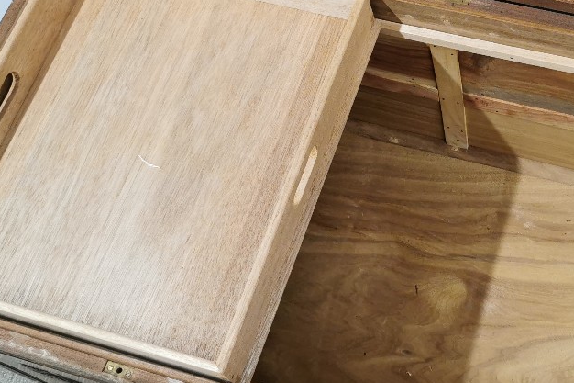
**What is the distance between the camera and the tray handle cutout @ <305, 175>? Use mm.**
1490 millimeters.

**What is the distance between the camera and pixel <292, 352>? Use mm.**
1821 millimeters.

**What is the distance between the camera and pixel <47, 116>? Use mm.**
1547 millimeters.

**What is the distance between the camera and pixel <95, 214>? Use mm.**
1485 millimeters.

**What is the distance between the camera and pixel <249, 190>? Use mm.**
1491 millimeters.

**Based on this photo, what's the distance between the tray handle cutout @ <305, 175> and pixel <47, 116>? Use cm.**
33.6 centimeters.

